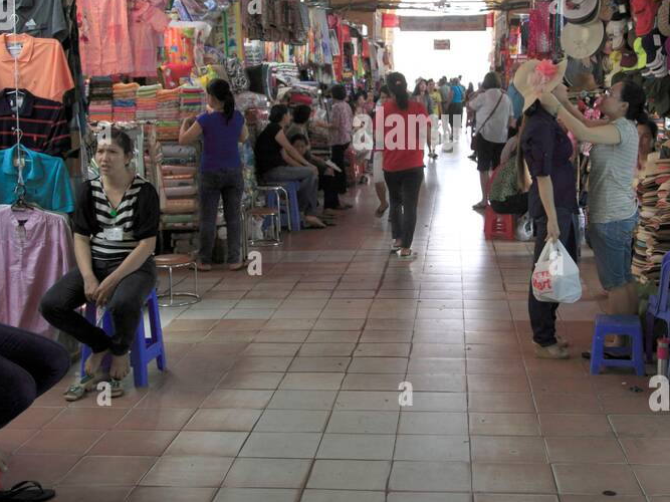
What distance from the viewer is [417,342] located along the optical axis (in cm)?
486

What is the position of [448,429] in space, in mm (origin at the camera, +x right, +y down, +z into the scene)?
(448, 696, 3597)

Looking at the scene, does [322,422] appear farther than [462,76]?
No

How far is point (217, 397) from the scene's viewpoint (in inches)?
160

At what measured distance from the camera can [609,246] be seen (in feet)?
14.4

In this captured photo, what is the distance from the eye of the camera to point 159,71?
7.03 m

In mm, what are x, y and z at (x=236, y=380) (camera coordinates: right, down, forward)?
(-449, 592, 4307)

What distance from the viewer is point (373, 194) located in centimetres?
1176

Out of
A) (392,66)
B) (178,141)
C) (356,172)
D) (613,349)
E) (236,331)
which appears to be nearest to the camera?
(613,349)

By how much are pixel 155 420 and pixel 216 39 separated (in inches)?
201

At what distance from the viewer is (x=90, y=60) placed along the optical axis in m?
5.76

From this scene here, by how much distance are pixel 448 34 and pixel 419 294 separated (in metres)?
25.6

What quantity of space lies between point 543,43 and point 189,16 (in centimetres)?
386

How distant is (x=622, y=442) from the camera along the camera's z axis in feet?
11.2

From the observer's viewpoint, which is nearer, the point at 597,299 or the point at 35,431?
the point at 35,431

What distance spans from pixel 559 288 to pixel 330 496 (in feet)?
5.38

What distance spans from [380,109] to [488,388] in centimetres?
367

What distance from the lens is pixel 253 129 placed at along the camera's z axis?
8587 millimetres

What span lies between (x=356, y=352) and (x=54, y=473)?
1778 mm

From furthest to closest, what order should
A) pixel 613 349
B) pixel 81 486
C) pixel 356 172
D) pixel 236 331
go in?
pixel 356 172 → pixel 236 331 → pixel 613 349 → pixel 81 486

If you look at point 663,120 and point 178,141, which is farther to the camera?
point 178,141

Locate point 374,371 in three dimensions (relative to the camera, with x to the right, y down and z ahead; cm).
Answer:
(19, 57, 437)

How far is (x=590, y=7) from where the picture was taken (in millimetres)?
6128
